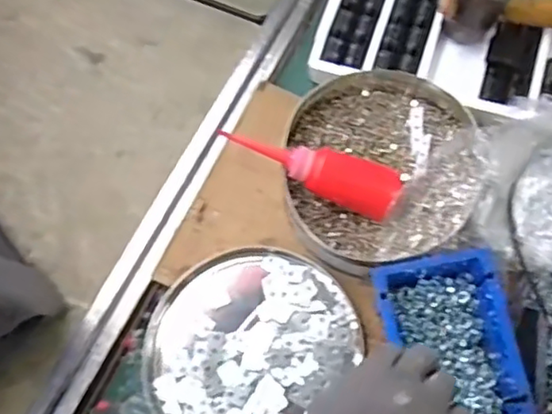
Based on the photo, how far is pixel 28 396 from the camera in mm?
604

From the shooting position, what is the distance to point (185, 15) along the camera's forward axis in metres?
0.744

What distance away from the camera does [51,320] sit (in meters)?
0.619

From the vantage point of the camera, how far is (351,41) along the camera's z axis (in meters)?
0.640

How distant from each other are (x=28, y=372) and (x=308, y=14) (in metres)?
0.479

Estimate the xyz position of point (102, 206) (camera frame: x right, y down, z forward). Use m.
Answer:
(-0.180, -0.002, 0.662)

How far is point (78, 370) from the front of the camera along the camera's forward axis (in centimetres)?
60.9

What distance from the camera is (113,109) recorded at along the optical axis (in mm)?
694

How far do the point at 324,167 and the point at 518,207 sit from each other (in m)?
0.173

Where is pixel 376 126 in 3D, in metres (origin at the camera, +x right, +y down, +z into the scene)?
(0.103, -0.083, 0.618)

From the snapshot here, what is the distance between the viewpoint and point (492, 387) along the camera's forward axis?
512 mm

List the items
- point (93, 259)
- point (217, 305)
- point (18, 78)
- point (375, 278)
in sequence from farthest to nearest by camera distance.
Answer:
point (18, 78) > point (93, 259) > point (217, 305) > point (375, 278)

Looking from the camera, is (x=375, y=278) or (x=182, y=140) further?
(x=182, y=140)

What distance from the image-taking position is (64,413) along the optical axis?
0.596 meters

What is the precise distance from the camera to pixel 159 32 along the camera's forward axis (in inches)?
28.99

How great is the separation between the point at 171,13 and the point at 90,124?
0.174m

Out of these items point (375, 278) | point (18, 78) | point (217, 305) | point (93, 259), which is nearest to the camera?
point (375, 278)

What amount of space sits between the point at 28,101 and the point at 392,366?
1.713 ft

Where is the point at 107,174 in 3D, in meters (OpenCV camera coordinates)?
(-0.177, -0.035, 0.669)

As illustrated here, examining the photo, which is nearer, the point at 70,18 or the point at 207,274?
the point at 207,274

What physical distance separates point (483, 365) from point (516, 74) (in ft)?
0.953

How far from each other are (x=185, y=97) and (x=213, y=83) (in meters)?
0.035

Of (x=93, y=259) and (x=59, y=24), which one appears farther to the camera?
(x=59, y=24)
